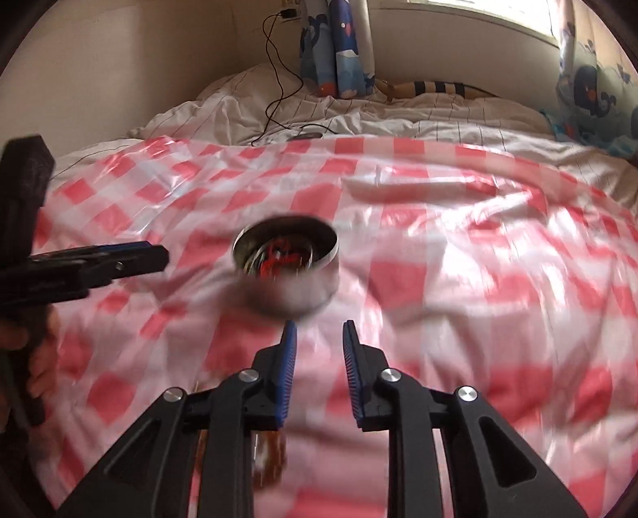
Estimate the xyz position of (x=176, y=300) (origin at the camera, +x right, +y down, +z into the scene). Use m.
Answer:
(-0.159, 0.045, 0.245)

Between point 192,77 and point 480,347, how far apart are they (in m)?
1.105

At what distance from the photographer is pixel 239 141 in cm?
62.8

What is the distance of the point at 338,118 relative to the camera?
1.937 feet

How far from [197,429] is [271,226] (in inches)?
8.63

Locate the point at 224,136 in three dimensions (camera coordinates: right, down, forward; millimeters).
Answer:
(-265, -345, 608)

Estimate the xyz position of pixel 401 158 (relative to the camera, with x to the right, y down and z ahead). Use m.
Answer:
(0.143, -0.177, 0.396)

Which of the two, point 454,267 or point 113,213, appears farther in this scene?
point 113,213

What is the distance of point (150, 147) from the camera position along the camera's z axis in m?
0.419

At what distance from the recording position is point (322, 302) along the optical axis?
0.222 meters

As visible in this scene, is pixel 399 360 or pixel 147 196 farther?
pixel 147 196

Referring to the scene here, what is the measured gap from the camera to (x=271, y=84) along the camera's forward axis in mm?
643

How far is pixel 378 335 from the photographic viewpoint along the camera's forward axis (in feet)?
0.617

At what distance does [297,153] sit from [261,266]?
12.46 inches

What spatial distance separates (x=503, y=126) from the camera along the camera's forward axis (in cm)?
49.3

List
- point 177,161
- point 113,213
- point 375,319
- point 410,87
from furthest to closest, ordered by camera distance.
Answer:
1. point 410,87
2. point 177,161
3. point 113,213
4. point 375,319

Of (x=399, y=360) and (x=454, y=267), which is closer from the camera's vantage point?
(x=399, y=360)

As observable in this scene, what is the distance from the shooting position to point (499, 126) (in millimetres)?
492

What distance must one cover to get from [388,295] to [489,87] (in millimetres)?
949

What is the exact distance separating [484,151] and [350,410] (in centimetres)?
44.1

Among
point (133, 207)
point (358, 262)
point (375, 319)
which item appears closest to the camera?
point (375, 319)

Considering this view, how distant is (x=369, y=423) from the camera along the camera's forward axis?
0.209 ft

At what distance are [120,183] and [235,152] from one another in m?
0.273
